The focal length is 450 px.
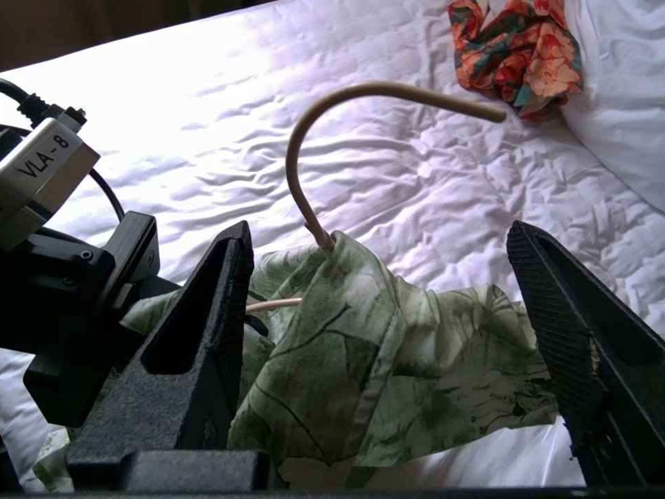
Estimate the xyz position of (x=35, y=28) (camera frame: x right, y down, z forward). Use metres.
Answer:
(-0.998, -0.744, 1.510)

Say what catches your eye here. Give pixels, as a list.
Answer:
- shirt (354, 360)

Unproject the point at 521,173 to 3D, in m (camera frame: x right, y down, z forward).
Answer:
(0.356, -0.143, 0.820)

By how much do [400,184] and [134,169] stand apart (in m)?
0.438

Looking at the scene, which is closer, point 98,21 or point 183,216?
point 183,216

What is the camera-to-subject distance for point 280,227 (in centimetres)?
70.3

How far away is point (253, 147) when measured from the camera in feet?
2.520

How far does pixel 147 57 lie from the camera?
83.2cm

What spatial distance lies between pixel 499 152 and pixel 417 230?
0.263m

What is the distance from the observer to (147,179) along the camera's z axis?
0.713 m

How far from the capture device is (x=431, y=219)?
0.741m

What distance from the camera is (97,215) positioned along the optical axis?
67.1cm

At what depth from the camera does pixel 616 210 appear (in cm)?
80.0

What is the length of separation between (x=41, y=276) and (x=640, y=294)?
2.695 feet

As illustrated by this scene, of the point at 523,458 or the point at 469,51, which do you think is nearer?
the point at 523,458

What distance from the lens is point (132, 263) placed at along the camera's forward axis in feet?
0.842

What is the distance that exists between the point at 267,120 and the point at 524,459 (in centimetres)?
66.7

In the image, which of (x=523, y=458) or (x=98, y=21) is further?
(x=98, y=21)
